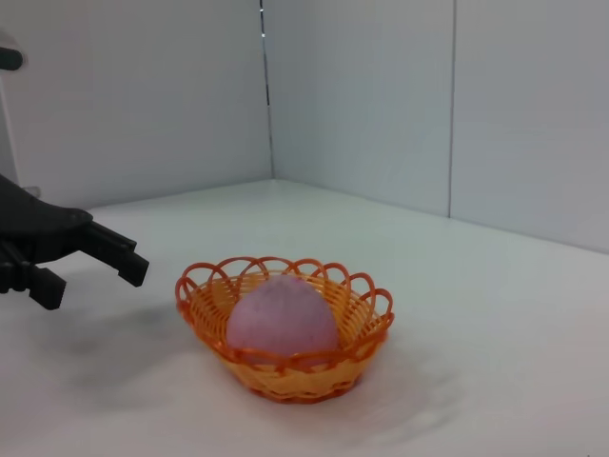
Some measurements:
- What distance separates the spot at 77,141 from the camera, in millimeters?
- ~836 millimeters
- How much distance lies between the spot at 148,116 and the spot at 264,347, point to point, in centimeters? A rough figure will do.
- ~66 centimeters
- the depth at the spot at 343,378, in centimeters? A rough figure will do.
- ~32 centimeters
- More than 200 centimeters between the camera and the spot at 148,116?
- no
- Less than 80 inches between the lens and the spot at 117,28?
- yes
